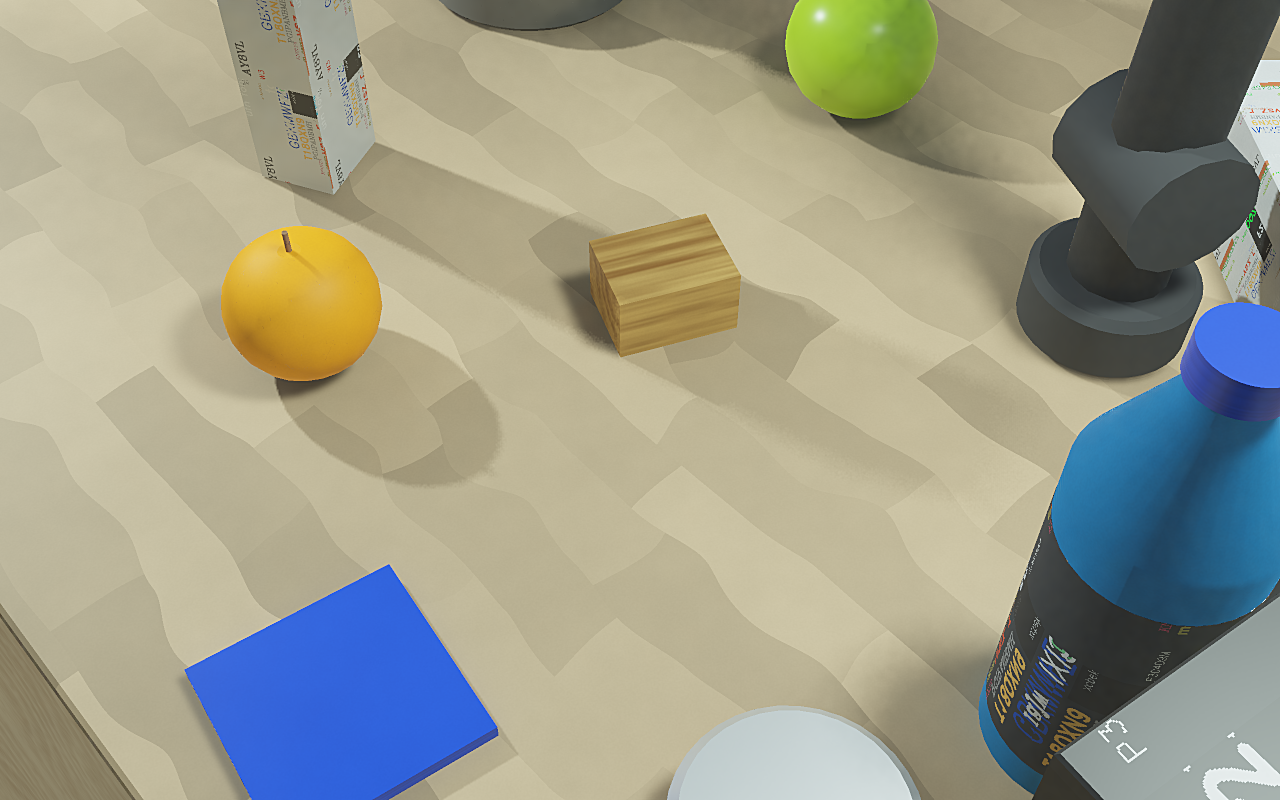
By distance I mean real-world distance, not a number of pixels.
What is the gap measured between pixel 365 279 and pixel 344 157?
129 millimetres

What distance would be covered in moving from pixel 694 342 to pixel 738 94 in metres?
0.184

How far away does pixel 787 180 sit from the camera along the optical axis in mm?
713

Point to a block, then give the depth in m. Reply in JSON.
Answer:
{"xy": [664, 284], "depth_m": 0.617}

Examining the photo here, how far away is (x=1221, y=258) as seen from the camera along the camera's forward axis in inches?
26.32

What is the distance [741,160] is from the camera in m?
0.723

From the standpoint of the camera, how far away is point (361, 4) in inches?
31.99

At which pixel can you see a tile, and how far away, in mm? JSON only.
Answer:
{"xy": [342, 699], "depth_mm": 515}

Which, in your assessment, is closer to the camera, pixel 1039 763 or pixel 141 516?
pixel 1039 763

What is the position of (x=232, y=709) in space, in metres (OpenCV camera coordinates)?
(-0.147, 0.112, 0.512)

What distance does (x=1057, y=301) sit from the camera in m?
0.611

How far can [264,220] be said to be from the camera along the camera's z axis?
693 mm

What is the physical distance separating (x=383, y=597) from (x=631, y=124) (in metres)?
0.311

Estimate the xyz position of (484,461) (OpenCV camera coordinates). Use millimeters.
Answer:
(-65, 26, 595)

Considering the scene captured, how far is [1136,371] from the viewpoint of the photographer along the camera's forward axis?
619 millimetres

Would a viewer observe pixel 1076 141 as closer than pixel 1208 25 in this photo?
No

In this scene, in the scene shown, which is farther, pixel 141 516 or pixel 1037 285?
pixel 1037 285

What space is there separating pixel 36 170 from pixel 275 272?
21.5 centimetres

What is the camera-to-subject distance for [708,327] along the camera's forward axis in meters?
0.639
